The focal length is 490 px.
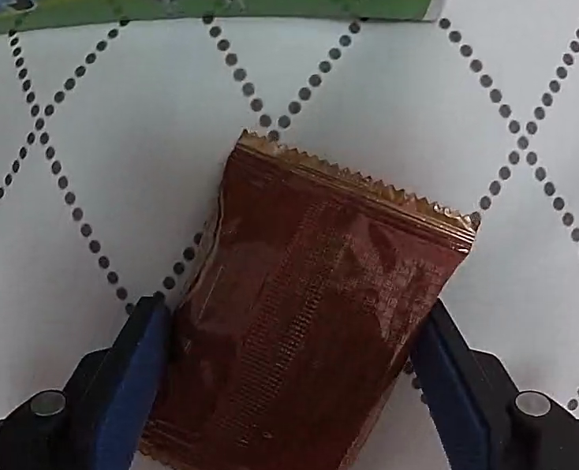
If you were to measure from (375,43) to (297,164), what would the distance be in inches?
1.61

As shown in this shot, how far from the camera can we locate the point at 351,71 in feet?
0.378

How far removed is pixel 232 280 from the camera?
0.105m

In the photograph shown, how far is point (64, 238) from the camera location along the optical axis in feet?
0.390

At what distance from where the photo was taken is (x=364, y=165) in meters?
0.113

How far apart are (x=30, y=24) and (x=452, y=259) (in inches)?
5.05

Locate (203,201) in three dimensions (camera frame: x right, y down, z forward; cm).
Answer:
(-2.0, -0.8, 11.6)

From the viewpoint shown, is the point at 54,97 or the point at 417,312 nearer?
the point at 417,312

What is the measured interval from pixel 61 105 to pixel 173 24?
0.038 metres

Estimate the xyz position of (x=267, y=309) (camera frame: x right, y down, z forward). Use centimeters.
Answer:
(-0.5, 1.6, 10.4)

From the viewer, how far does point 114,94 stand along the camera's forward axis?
120 mm

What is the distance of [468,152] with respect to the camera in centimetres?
11.1

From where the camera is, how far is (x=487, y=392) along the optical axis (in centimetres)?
7.9

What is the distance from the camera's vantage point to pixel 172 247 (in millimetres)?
116

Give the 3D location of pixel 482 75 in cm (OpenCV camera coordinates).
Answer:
(4.9, -3.9, 11.2)

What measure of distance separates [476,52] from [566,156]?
0.116ft

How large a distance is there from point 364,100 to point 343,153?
14 mm

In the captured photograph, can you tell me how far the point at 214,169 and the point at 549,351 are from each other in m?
0.094

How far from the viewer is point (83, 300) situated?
0.117 metres
